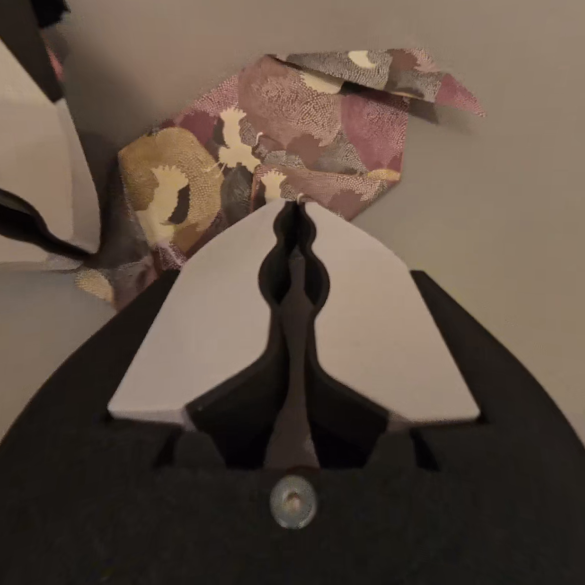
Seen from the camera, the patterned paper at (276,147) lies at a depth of 14 cm.
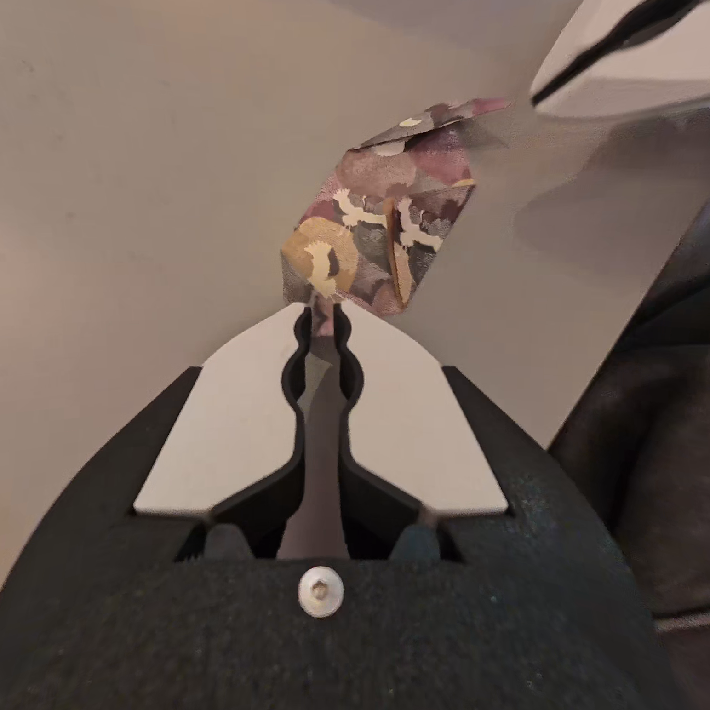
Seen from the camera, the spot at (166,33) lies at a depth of 22 cm.
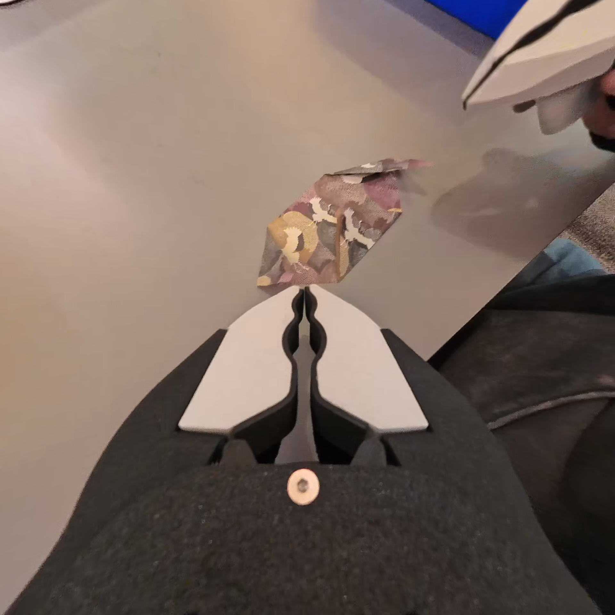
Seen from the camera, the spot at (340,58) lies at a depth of 25 cm.
